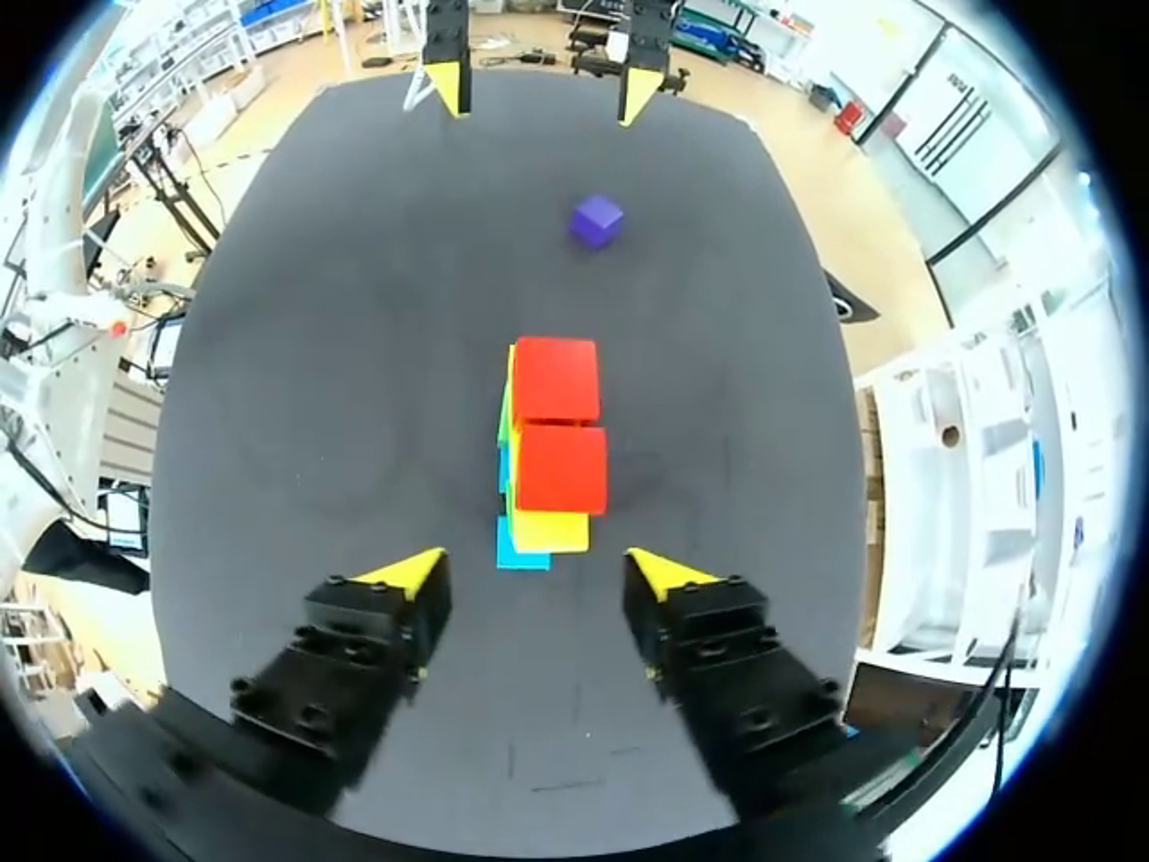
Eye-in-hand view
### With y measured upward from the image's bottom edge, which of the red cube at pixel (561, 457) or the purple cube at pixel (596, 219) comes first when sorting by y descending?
the purple cube

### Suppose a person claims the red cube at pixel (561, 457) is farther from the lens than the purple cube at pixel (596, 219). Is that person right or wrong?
wrong

